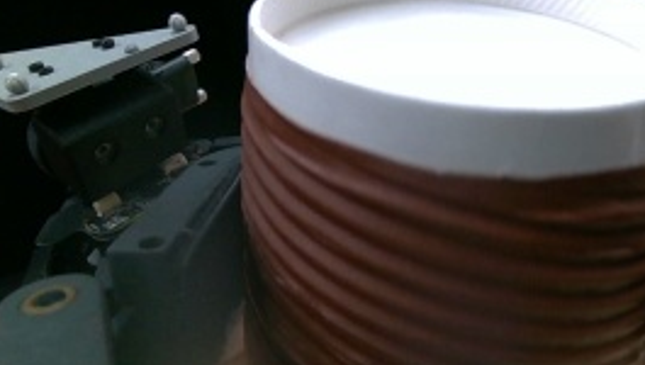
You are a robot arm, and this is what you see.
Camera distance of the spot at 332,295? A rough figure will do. 7 centimeters
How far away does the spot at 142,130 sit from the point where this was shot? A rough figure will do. 20 centimeters
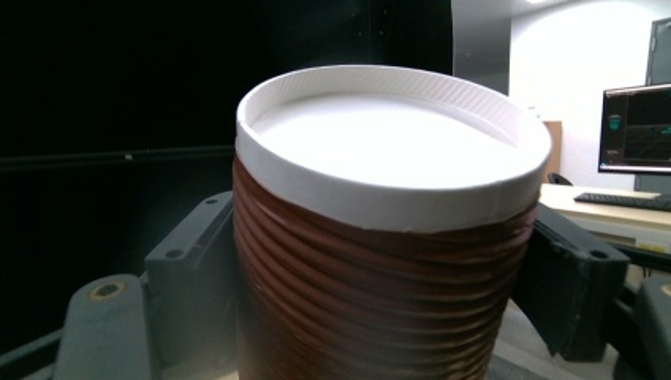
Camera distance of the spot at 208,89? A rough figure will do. 127 centimeters
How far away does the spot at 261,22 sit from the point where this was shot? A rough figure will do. 134 centimeters
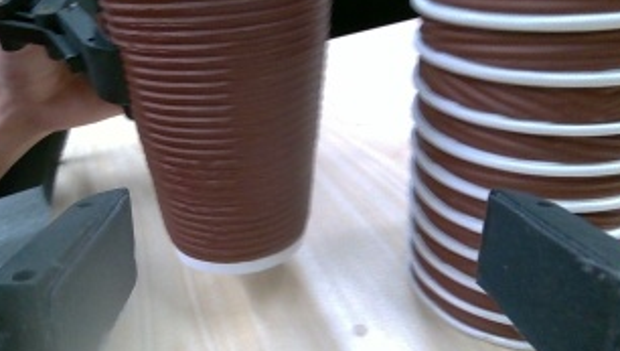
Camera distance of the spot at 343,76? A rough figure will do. 45 centimeters
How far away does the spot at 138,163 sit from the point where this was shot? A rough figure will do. 35 centimeters
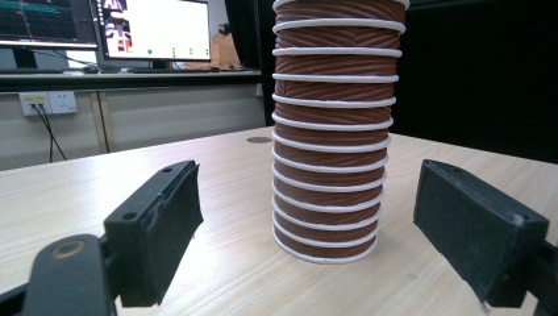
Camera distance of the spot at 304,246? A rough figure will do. 21 centimeters
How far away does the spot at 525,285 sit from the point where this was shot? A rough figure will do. 6 centimeters
